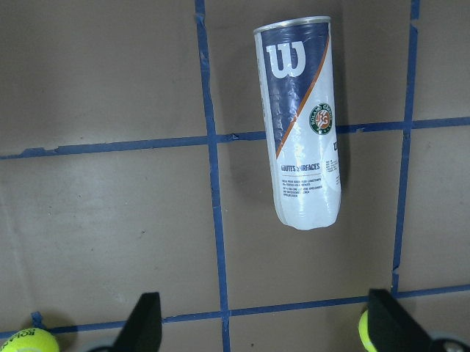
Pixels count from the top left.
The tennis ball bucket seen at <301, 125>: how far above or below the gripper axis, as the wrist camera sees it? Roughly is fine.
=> 9 centimetres up
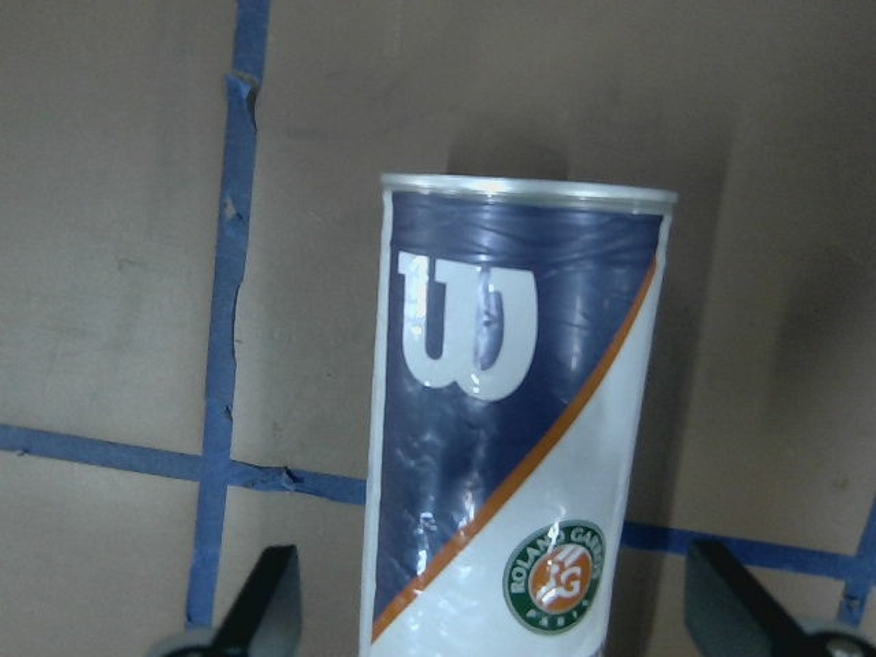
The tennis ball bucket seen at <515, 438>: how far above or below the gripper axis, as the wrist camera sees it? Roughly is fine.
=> 3 centimetres up
